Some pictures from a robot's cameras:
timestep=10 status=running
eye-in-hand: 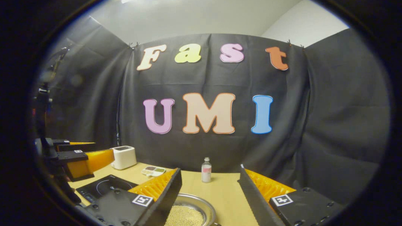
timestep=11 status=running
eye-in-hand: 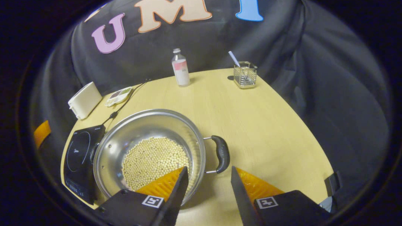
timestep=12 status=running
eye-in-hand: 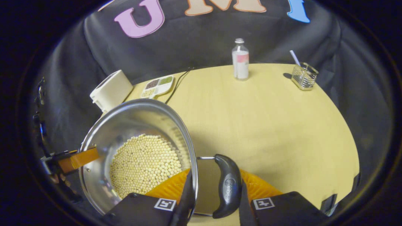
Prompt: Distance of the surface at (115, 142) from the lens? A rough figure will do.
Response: Around 0.23 m.

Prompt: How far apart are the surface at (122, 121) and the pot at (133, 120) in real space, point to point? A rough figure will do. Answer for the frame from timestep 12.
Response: Around 0.03 m.

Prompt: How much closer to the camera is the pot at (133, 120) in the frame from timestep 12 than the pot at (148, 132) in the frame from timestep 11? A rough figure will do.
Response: 0.09 m.

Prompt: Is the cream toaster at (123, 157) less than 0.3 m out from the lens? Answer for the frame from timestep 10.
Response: No.

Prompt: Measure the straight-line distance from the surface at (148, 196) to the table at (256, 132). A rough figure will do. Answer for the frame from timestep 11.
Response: Around 0.30 m.

